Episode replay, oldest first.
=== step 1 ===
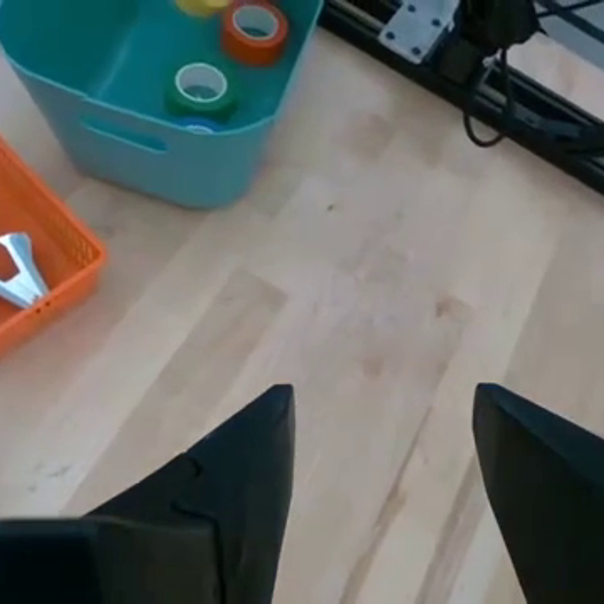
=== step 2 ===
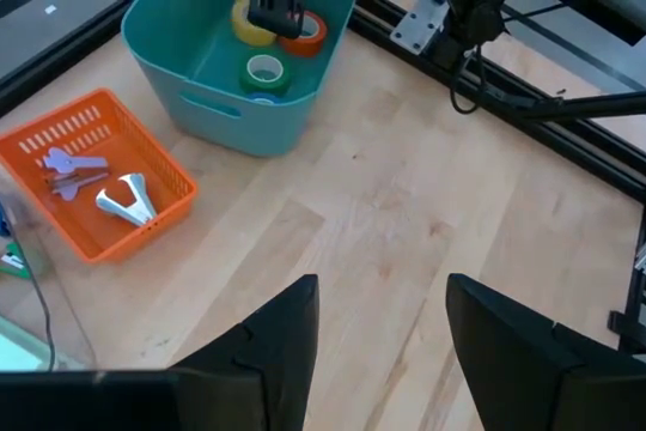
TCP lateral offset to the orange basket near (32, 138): Left by 30.7 cm.
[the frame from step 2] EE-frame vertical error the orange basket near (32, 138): Up by 0.4 cm.
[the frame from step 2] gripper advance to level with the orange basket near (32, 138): 26.8 cm.
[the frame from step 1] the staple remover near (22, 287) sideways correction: Left by 22.5 cm.
